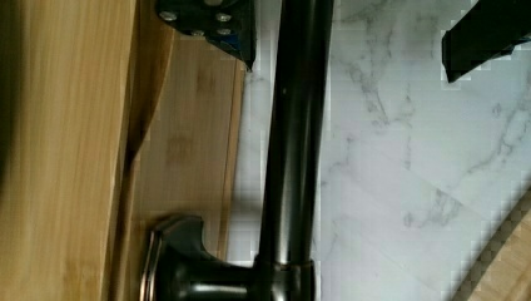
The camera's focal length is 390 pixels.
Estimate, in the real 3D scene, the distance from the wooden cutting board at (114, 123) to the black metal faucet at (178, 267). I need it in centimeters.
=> 6.6
